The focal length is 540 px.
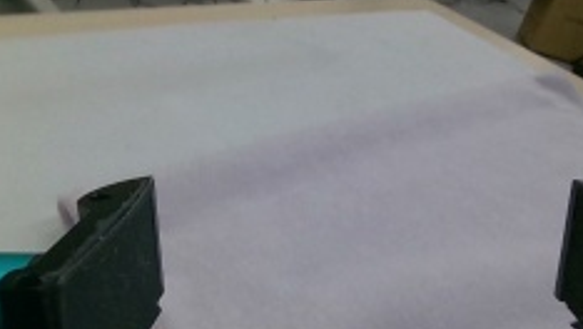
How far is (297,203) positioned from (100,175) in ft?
0.28

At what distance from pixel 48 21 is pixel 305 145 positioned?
210 millimetres

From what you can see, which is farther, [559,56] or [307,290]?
[559,56]

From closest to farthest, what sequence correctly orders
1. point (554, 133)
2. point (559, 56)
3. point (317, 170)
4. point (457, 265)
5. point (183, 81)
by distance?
point (457, 265), point (317, 170), point (183, 81), point (554, 133), point (559, 56)

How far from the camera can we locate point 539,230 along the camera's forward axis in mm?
266

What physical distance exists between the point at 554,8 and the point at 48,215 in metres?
2.74

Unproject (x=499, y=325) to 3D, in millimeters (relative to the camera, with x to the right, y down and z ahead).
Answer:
(82, 63, 207)

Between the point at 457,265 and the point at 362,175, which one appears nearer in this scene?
the point at 457,265

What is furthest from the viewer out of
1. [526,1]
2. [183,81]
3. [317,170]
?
[526,1]

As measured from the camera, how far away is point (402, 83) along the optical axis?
1.236 feet

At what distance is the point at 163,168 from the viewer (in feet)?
0.79

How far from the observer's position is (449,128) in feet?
1.10

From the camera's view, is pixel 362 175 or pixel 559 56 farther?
pixel 559 56

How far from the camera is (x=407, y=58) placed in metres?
0.42

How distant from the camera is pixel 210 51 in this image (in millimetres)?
350

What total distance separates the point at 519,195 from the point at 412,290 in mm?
112

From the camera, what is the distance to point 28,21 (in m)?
0.36

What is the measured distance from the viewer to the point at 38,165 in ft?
0.74

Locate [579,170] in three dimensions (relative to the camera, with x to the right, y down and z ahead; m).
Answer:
(0.179, 0.004, 0.330)

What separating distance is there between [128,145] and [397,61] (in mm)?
230

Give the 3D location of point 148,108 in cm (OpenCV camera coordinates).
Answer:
(-7.2, -2.8, 27.8)

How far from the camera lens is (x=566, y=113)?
0.40 m

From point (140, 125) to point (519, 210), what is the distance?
19.7cm
